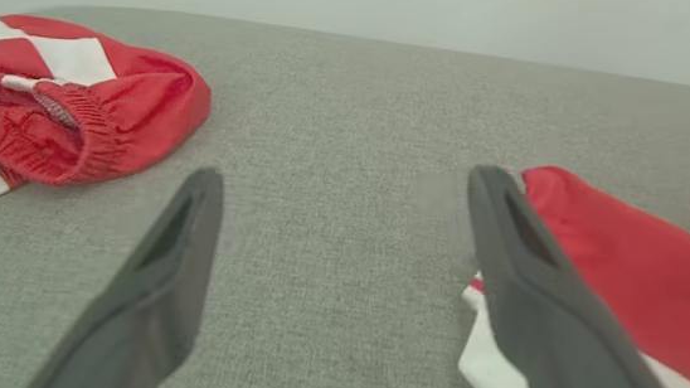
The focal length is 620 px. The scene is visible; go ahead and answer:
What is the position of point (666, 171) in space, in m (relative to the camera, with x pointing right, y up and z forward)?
(0.175, 0.012, 0.330)

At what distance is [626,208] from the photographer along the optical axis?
224 millimetres

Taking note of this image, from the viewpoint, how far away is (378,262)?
25.4 centimetres

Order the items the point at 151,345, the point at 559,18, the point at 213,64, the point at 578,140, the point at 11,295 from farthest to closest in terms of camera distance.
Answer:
the point at 559,18 → the point at 213,64 → the point at 578,140 → the point at 11,295 → the point at 151,345

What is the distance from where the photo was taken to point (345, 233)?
0.27 meters

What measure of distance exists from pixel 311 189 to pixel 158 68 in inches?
4.37

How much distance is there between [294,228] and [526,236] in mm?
180

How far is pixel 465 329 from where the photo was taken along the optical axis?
232 mm

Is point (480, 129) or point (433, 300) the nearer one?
point (433, 300)

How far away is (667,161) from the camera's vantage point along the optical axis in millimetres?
339

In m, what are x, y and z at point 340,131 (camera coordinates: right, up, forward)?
(-0.002, 0.034, 0.332)

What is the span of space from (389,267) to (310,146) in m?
0.09

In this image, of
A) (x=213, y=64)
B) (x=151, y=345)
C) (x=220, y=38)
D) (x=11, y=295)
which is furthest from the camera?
(x=220, y=38)

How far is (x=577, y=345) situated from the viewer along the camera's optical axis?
0.243 feet

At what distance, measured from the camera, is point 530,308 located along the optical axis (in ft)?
0.27

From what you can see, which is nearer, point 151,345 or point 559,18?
point 151,345

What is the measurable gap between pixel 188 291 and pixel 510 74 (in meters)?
0.38

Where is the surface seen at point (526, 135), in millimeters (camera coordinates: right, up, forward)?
(104, 34, 346)

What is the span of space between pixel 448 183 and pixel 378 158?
3.8 cm

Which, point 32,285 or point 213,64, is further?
point 213,64

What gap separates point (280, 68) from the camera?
0.39 metres

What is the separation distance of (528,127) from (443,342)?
173mm

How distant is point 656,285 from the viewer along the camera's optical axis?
212 mm
